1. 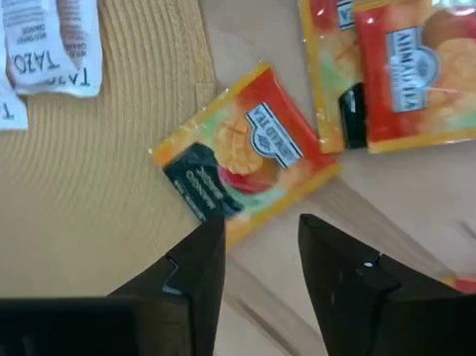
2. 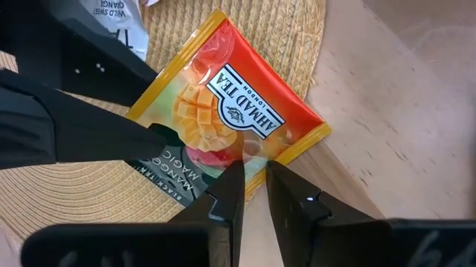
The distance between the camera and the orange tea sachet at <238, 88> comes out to 9.6 cm.
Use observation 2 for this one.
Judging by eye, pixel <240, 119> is 10.1 cm from the camera.
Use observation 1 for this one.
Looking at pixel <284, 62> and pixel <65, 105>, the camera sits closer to pixel <284, 62>.
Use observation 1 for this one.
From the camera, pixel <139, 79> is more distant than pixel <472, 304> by 13.8 cm.
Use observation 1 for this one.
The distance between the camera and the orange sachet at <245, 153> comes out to 16.5 cm.
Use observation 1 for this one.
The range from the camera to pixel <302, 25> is 15.0 cm.
